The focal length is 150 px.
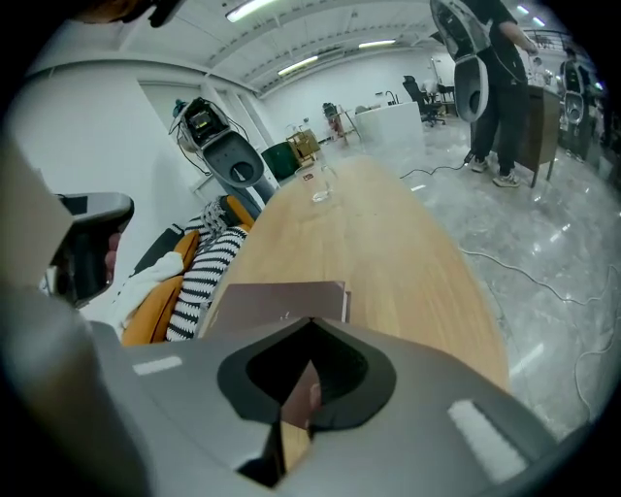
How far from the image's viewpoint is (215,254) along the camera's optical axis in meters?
0.69

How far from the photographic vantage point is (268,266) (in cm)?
30.6

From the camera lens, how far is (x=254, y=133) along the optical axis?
2804 mm

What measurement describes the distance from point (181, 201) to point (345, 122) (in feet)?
14.07

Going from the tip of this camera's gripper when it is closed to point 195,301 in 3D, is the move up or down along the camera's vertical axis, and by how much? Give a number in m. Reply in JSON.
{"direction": "down", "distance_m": 0.184}

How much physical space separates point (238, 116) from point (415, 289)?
4000 mm

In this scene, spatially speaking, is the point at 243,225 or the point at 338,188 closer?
the point at 338,188

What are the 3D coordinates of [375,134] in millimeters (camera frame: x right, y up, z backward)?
(1036, 1881, -2044)

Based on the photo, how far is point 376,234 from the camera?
24.0 cm

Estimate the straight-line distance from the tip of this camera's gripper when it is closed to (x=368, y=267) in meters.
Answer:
0.13

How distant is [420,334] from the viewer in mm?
119

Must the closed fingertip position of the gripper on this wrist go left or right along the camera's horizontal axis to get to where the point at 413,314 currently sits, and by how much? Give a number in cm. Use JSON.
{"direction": "right", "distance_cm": 11.8}

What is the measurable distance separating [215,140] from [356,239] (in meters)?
1.13

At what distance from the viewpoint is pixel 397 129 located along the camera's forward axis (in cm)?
172.7

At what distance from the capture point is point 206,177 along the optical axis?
42.80 inches

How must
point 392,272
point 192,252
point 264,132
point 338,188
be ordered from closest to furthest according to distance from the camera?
point 392,272 < point 338,188 < point 192,252 < point 264,132

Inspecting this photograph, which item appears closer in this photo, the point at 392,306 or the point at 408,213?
the point at 392,306

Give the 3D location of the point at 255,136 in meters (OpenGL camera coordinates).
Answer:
(-1.355, 2.528, -2.826)

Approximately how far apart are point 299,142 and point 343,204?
112.16 inches

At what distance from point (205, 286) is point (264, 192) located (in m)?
0.87

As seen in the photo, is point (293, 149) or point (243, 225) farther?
point (293, 149)

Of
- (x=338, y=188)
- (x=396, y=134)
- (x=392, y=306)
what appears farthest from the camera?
(x=396, y=134)

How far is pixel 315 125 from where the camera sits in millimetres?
3922

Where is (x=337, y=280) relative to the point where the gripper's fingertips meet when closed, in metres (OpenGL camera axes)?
(0.041, 0.001, -0.107)

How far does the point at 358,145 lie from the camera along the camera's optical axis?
2494 millimetres

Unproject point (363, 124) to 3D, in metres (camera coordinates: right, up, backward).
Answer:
(0.954, 2.329, -2.294)

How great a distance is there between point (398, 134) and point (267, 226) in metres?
2.58
